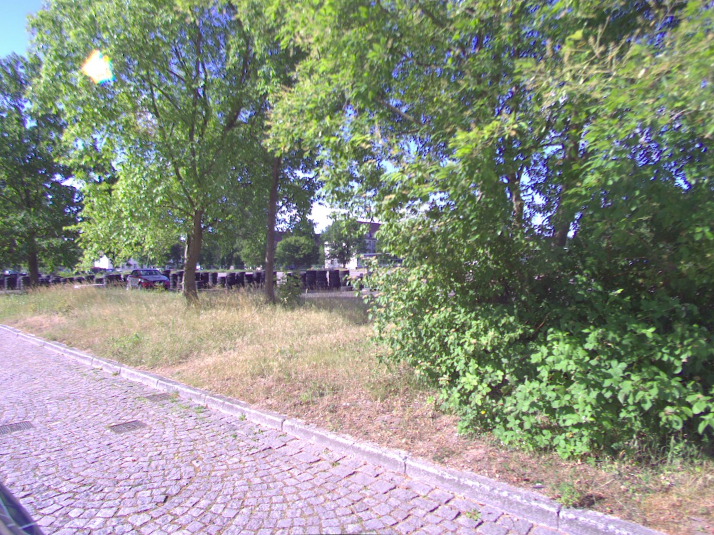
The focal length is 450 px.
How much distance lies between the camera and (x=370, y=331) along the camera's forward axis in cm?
731

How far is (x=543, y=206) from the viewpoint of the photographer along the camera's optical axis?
730 centimetres

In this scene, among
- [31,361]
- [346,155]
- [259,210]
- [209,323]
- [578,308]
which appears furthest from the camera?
[259,210]

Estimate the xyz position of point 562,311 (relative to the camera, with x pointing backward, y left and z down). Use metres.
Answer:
(-4.22, -1.92, 0.40)

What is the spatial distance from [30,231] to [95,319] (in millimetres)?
14783

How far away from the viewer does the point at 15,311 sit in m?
13.2

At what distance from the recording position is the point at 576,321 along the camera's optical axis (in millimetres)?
3832

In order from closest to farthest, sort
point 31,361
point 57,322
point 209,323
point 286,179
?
point 31,361, point 209,323, point 286,179, point 57,322

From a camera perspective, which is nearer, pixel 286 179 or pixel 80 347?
pixel 80 347

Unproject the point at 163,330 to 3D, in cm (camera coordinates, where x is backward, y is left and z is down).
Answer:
(-886, 389, 124)

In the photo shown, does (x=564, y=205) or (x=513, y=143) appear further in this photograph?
(x=564, y=205)

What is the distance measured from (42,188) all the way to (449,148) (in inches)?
1013

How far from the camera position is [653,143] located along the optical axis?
2.64 m

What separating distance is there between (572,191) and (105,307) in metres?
13.3

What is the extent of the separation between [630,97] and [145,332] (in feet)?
29.9

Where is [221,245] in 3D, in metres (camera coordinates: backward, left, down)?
(-15.44, 4.75, -0.74)

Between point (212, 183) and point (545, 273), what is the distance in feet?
23.9

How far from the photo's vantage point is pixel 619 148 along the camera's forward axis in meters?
2.46

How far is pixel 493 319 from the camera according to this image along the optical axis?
14.0ft

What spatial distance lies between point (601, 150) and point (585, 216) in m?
0.39

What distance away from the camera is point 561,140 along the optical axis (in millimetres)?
2698

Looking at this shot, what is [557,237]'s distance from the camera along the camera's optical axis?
4089 mm

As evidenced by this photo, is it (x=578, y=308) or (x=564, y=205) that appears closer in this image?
(x=564, y=205)
